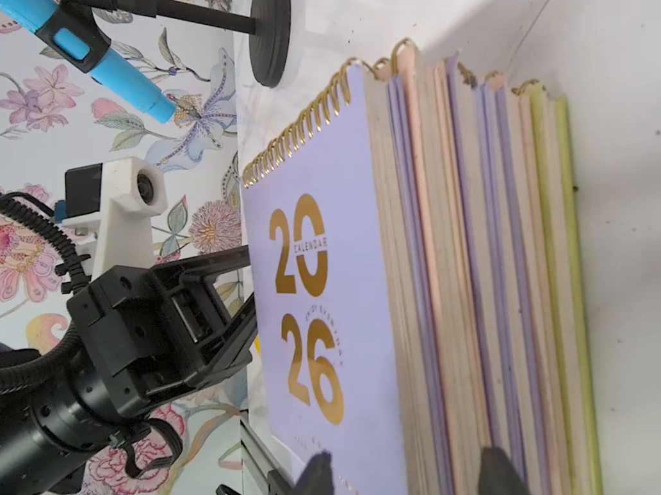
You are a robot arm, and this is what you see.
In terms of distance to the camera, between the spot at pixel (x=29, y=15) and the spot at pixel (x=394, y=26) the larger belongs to the spot at pixel (x=29, y=15).
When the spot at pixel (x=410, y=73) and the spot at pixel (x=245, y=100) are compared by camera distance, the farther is the spot at pixel (x=245, y=100).
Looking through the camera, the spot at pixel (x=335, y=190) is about 0.140 meters away.
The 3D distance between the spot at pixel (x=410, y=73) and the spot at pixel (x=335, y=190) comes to 0.041 meters.
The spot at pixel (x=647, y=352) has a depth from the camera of 0.119 meters.
